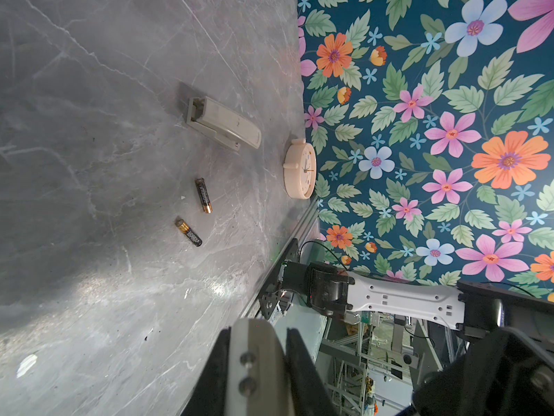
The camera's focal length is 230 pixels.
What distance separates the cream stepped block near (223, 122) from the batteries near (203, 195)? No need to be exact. 87 millimetres
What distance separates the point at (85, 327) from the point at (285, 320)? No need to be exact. 461 millimetres
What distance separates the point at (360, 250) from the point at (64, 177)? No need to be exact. 784 millimetres
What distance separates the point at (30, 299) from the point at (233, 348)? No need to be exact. 176 millimetres
